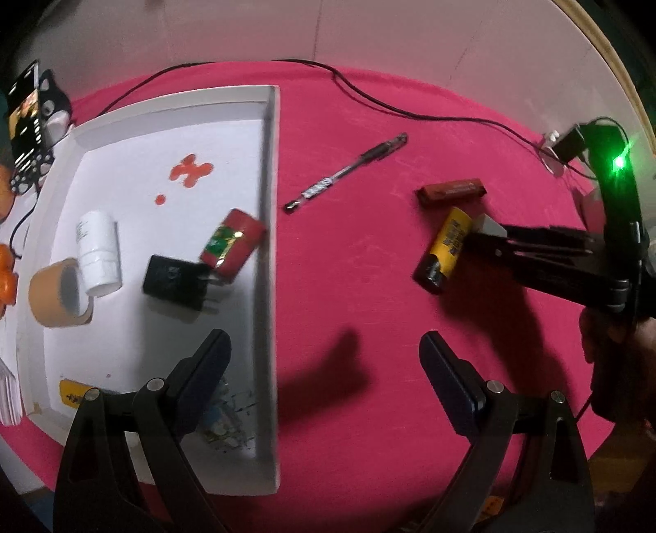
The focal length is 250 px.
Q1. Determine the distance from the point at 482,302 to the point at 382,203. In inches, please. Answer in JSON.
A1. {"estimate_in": 4.8}

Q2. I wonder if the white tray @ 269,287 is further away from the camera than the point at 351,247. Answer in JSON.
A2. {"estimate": false}

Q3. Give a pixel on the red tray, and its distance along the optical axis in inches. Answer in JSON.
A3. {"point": null, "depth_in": null}

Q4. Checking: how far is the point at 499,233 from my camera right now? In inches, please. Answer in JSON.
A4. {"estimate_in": 7.1}

